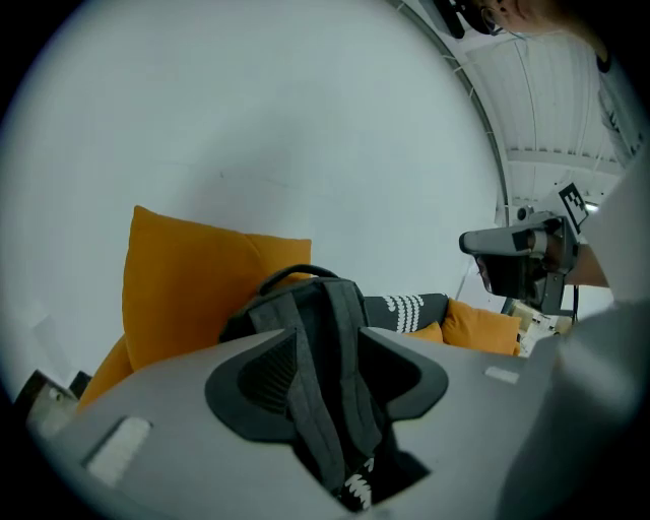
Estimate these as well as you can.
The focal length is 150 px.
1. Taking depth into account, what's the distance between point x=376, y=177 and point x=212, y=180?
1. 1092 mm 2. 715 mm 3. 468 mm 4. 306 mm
3.
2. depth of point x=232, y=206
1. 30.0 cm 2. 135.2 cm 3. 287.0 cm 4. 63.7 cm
1.
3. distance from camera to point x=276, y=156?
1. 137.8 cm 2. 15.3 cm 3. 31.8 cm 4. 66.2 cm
3.
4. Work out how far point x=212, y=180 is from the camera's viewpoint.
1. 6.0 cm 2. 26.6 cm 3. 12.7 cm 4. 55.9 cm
2.
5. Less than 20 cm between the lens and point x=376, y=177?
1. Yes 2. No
2.
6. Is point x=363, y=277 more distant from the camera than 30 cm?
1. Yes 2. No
1.
